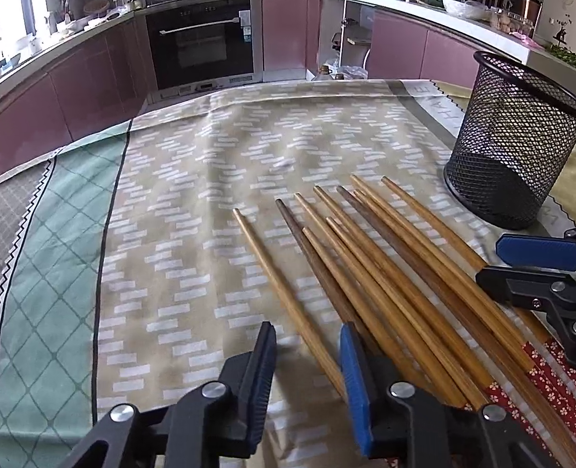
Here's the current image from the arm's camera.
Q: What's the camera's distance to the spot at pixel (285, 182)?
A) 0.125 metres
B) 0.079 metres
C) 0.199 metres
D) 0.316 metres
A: C
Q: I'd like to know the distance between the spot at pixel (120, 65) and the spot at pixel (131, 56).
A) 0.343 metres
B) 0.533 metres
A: A
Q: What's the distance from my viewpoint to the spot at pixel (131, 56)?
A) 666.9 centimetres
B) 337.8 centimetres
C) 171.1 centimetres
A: C
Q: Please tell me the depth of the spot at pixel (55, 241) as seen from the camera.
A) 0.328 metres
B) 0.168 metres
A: B
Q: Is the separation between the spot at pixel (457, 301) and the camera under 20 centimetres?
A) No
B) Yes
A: B
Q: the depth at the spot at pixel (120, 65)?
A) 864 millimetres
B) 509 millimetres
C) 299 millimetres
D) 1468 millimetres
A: D
